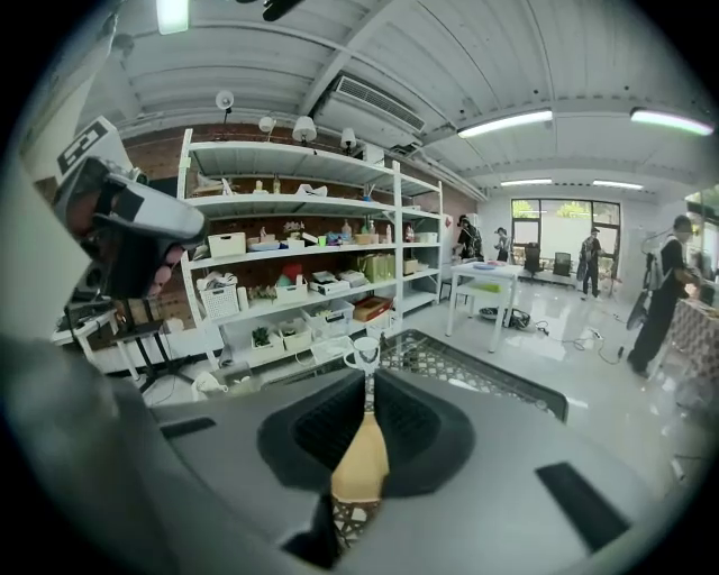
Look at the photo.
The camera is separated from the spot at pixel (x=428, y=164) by 8.8 ft.
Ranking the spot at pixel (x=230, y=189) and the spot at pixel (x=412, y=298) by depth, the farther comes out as the spot at pixel (x=412, y=298).
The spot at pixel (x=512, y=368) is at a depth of 3.7 ft.
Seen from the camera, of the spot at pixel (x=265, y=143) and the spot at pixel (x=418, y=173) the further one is the spot at pixel (x=418, y=173).
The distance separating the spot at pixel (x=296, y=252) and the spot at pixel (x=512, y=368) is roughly 7.0 ft.
